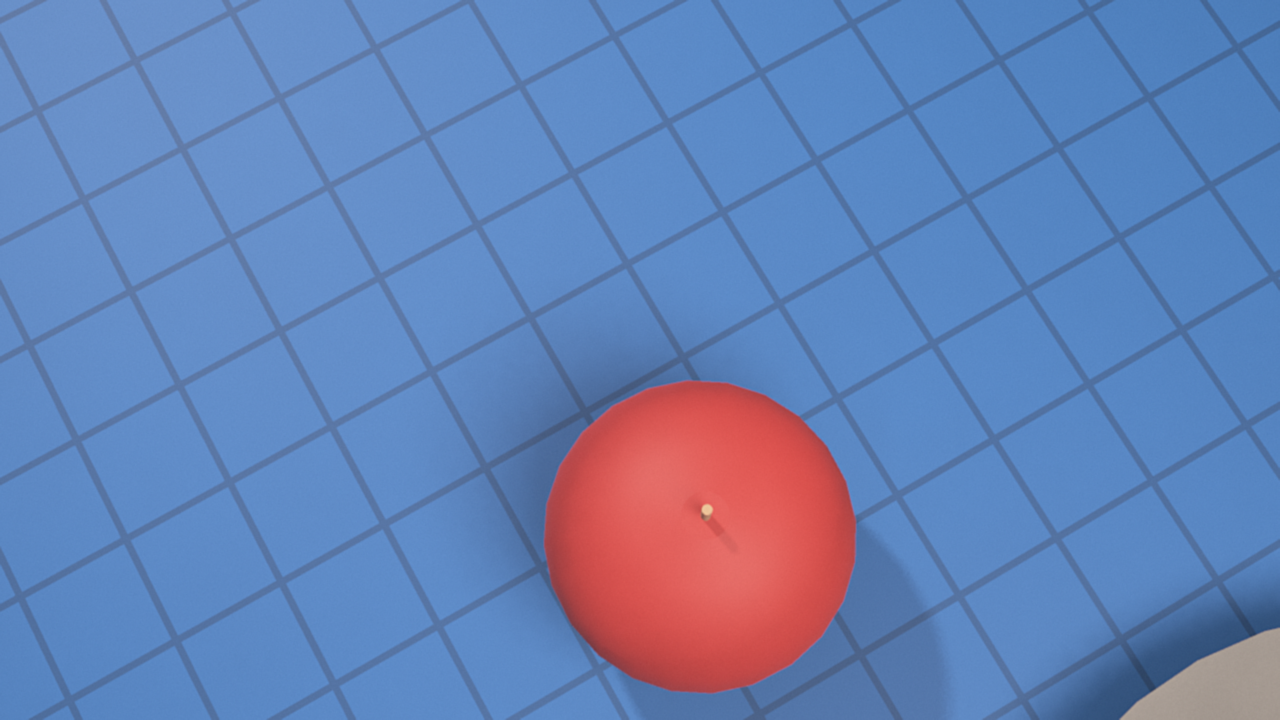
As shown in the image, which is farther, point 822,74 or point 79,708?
point 822,74

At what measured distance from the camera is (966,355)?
18.26 inches

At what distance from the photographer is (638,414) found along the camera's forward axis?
15.57 inches

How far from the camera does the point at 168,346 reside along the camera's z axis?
0.464 metres

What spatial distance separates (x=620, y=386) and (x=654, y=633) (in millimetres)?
101

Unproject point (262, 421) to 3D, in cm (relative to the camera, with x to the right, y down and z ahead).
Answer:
(-11.1, 1.8, 45.9)

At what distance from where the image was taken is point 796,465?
0.387 metres

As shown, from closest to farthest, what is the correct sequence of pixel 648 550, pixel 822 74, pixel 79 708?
1. pixel 648 550
2. pixel 79 708
3. pixel 822 74

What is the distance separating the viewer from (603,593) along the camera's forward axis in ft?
1.257

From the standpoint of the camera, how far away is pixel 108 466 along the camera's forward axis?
45.6cm

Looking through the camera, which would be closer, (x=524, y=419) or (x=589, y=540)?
(x=589, y=540)

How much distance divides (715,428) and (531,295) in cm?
10.3

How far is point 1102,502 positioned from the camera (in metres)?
0.454

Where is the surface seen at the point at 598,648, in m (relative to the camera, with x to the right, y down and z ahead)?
(-0.011, 0.073, 0.397)

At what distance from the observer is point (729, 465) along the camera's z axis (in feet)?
1.250

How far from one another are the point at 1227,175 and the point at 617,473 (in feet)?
0.733

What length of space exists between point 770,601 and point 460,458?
118mm

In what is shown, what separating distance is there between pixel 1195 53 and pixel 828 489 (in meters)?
0.203

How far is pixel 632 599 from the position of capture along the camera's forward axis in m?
0.379

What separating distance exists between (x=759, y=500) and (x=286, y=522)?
5.94 inches

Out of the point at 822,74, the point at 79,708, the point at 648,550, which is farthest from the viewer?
the point at 822,74

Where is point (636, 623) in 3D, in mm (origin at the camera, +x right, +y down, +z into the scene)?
(-1, 64, 381)
